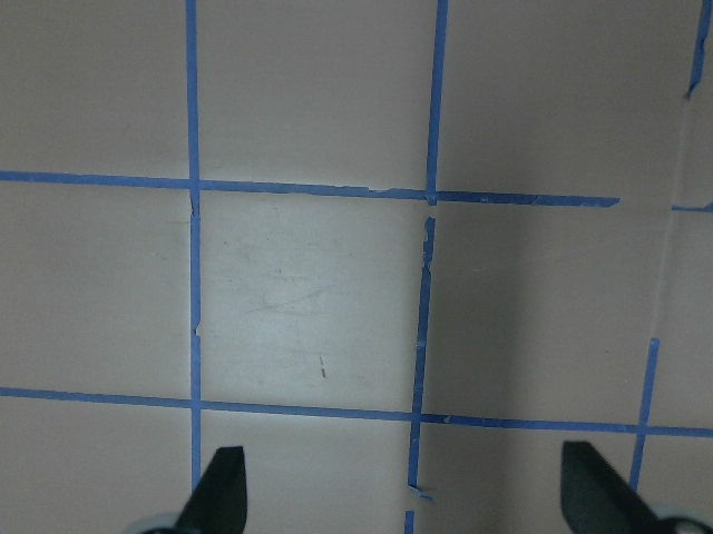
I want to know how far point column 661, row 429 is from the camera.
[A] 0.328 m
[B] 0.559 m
B

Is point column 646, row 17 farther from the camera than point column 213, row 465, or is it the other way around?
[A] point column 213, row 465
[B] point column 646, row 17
B

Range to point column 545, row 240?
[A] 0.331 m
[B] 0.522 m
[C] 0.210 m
B

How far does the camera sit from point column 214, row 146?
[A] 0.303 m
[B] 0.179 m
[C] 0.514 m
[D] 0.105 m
C

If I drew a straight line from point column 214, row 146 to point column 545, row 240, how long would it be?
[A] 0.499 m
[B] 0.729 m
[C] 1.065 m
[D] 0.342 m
D

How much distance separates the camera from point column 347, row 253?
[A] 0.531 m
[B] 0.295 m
A

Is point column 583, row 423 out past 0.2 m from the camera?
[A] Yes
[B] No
A

